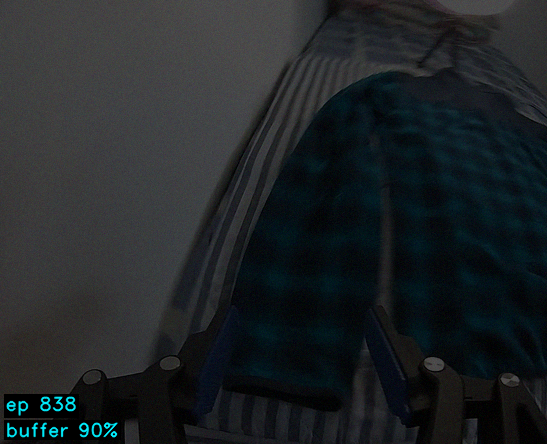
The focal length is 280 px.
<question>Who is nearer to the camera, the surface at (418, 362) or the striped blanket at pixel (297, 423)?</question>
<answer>The surface at (418, 362)</answer>
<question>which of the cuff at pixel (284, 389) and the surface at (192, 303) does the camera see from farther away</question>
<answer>The surface at (192, 303)</answer>
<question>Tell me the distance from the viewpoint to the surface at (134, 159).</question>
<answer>Roughly 20.9 cm</answer>
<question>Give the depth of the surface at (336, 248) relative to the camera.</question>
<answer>Roughly 29.4 cm</answer>
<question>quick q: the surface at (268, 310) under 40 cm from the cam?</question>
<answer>Yes</answer>
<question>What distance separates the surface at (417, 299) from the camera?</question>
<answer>Roughly 25.1 cm</answer>
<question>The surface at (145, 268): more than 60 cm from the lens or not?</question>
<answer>No</answer>
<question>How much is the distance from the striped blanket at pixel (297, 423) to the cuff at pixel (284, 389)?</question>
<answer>Roughly 3.8 cm</answer>
